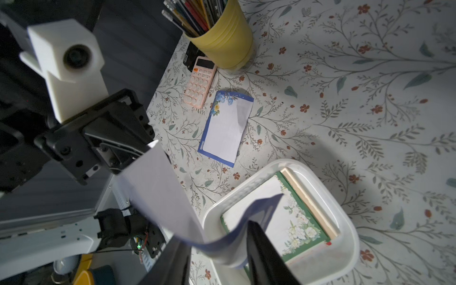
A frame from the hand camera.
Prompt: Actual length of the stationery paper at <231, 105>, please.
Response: 16.8 centimetres

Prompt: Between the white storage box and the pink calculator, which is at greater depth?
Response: the pink calculator

